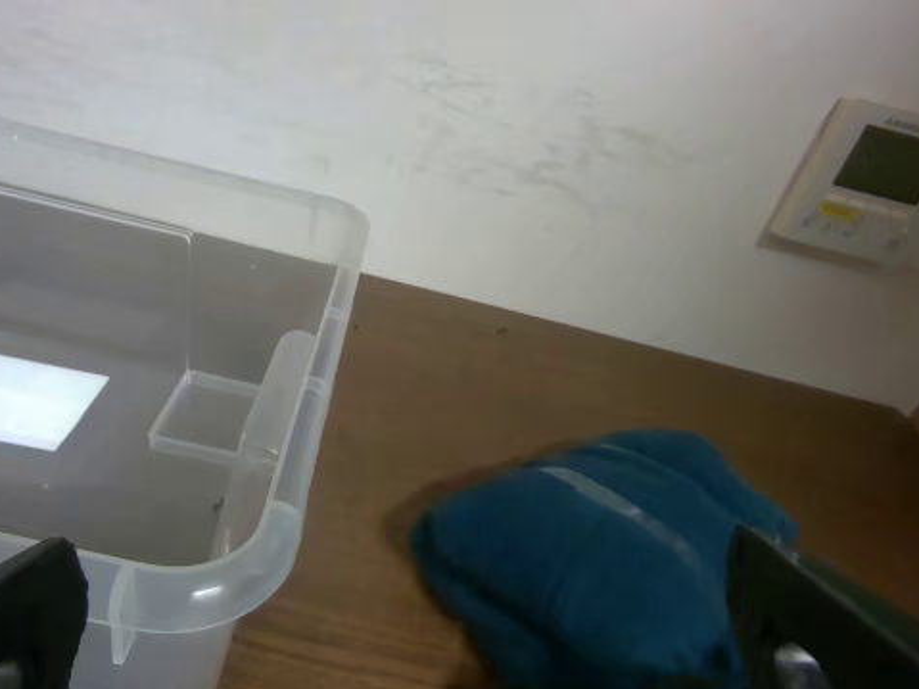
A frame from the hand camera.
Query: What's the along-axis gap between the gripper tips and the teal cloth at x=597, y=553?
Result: 13.0 centimeters.
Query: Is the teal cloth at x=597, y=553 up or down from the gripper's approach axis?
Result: Down.
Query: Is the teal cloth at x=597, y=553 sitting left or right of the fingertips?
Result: Right.
